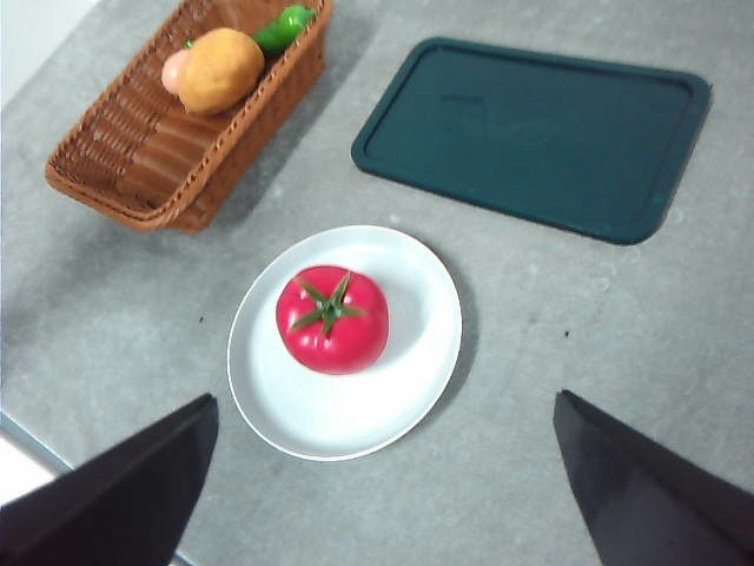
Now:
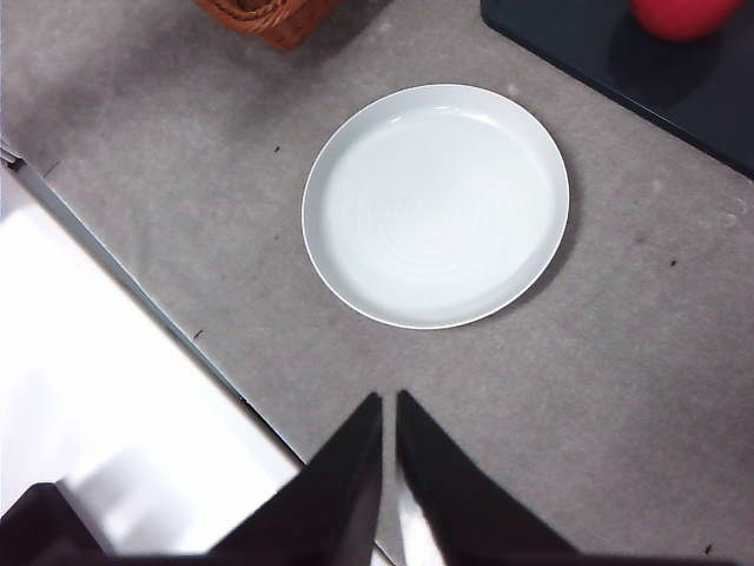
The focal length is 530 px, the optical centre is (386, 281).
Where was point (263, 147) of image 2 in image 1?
[188, 322]
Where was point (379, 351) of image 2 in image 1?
[326, 490]
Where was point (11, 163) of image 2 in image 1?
out of view
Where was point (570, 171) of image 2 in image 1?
[457, 276]
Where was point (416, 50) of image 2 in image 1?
[307, 205]
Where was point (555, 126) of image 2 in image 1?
[436, 241]
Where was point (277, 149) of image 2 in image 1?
[201, 319]
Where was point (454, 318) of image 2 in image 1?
[387, 437]
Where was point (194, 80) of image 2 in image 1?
[120, 277]
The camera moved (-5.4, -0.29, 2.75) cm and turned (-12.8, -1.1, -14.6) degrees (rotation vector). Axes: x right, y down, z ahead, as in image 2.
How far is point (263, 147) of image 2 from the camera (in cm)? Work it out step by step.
Same point in image 1: (188, 322)
Lens distortion: small
With the camera's turn undone = (188, 322) rotated by (12.8, 1.1, 14.6) degrees = (207, 153)
Disparity in x = 207 - 263 = -56 px
Pixels from centre = 207 - 386 = -179 px
Depth = (focal length * move right - pixels from centre * move ahead) / disparity = (530 * (-5.4) - (-179) * 2.75) / (-56) = (-2862 - (-492.25)) / (-56) = -2369.75 / (-56) = 42.3 cm
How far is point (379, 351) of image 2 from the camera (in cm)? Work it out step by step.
Same point in image 1: (326, 490)
Lens distortion: small
With the camera's turn undone = (326, 490) rotated by (12.8, 1.1, 14.6) degrees = (306, 344)
Disparity in x = 306 - 379 = -73 px
Pixels from centre = 306 - 386 = -80 px
Depth = (focal length * move right - pixels from centre * move ahead) / disparity = (530 * (-5.4) - (-80) * 2.75) / (-73) = (-2862 - (-220)) / (-73) = -2642 / (-73) = 36.2 cm
